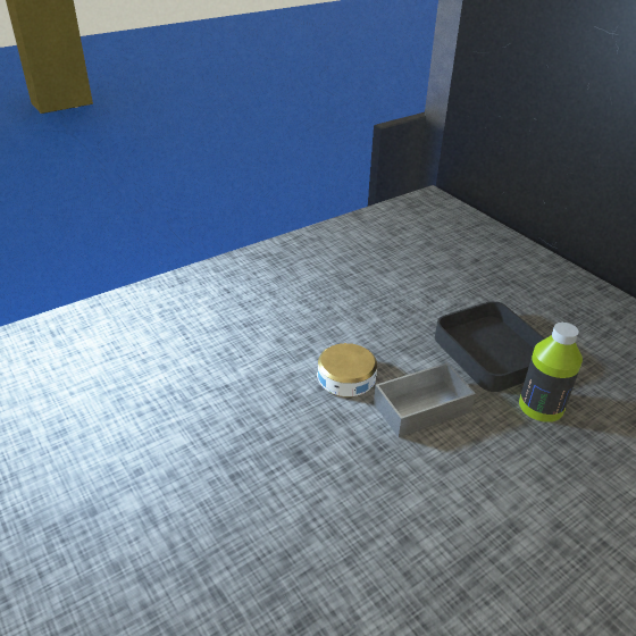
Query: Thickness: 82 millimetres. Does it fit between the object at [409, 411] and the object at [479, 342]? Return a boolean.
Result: false
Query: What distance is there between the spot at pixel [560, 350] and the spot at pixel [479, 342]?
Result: about 196 millimetres
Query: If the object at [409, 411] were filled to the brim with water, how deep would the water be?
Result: about 33 millimetres
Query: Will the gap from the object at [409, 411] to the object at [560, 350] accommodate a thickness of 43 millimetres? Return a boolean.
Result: true
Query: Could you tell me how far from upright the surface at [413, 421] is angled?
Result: about 0°
